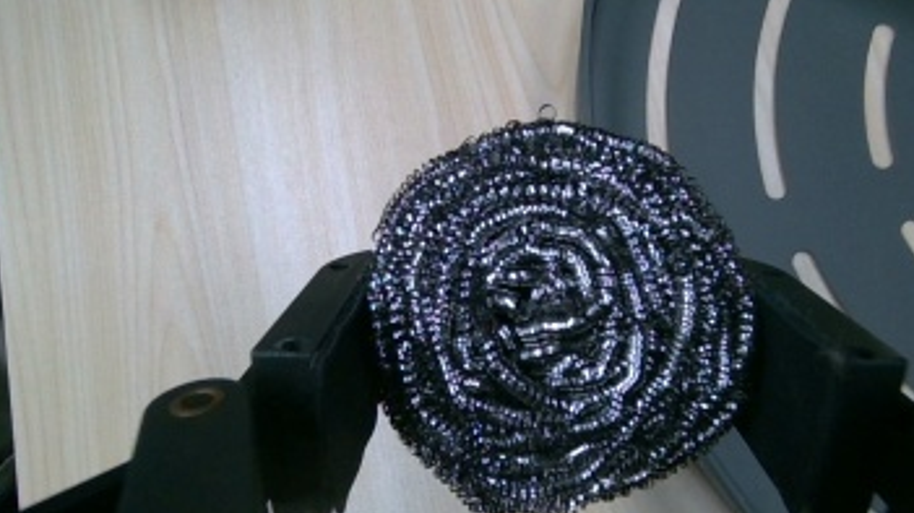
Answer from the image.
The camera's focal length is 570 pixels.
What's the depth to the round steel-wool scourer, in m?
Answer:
~0.076 m
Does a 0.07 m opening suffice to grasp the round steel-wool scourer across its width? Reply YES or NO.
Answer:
YES
